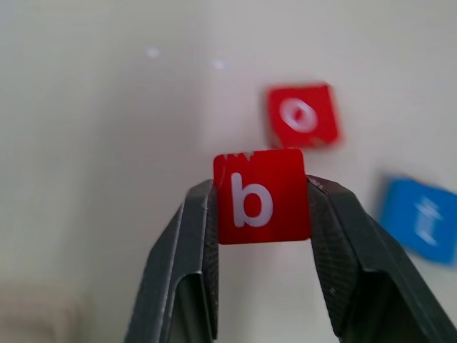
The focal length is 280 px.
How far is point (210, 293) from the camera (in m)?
0.06
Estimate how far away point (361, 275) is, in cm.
5.8
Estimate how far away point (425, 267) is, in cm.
11.0
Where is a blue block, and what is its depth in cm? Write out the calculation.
Pixel: (419, 212)
Opposite edges: (413, 249), (433, 187)
Size in the image = √((433 - 413)² + (249 - 187)²) = 65 px
True size ≈ 2.7 cm
Depth = focal length × true size / size in the image = 280 × 2.7 / 65 = 11.6 cm
